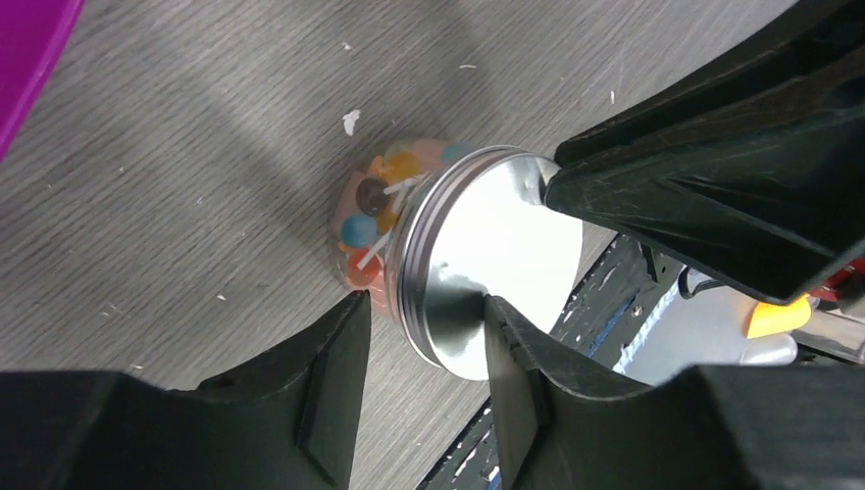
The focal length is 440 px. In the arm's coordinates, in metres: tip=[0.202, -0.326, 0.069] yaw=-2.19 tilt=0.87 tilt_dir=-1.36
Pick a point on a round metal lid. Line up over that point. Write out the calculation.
Round metal lid: at (481, 244)
Spot straight below the gripper: (424, 300)
Error right in the image ≈ 0.014 m
Error up in the image ≈ 0.020 m
Image right, in the arm's axes = (cos(yaw), sin(yaw)) = (cos(-2.19), sin(-2.19)) = (-0.580, -0.814)
Image up, in the arm's axes = (-sin(yaw), cos(yaw)) = (0.814, -0.580)
Move = error right × image right + error up × image up = 0.014 × (-0.580, -0.814) + 0.020 × (0.814, -0.580) = (0.008, -0.023) m
Target = tip + move = (0.202, -0.326) + (0.008, -0.023) = (0.210, -0.349) m
Length of the move = √(0.008² + (-0.023)²) = 0.024 m
Already lined up (within 0.02 m)? 0.024 ≥ 0.02, so no
